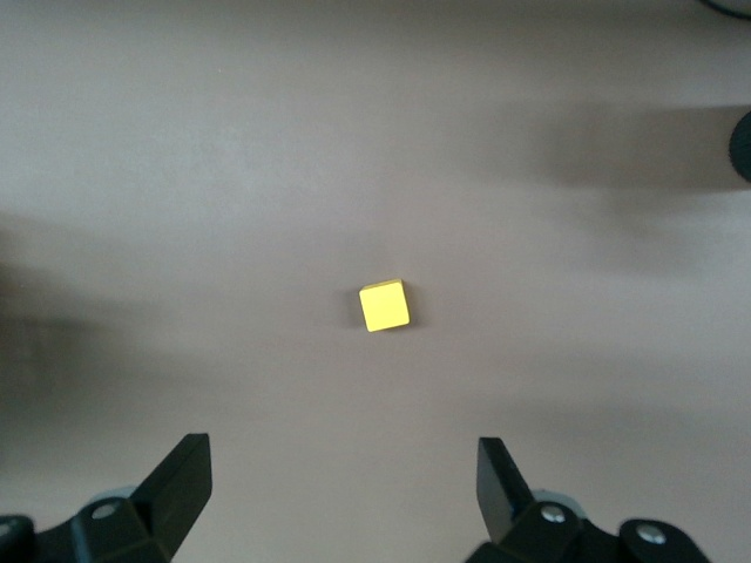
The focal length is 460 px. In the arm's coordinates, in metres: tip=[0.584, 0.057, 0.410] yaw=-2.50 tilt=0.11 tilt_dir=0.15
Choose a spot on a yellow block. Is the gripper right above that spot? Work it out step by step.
Yellow block: at (384, 302)
Where the gripper would land: (395, 314)
Error right in the picture ≈ -0.013 m
Error up in the picture ≈ 0.015 m
Picture right, in the arm's axes = (cos(yaw), sin(yaw)) = (cos(-2.50), sin(-2.50)) = (-0.801, -0.598)
Picture up, in the arm's axes = (-sin(yaw), cos(yaw)) = (0.598, -0.801)
Move = error right × picture right + error up × picture up = -0.013 × (-0.801, -0.598) + 0.015 × (0.598, -0.801) = (0.019, -0.004) m
Goal = tip + move = (0.584, 0.057) + (0.019, -0.004) = (0.603, 0.053) m
Length of the move = √(0.019² + (-0.004)²) = 0.019 m
Lined up (within 0.02 m)? 0.019 < 0.02, so yes
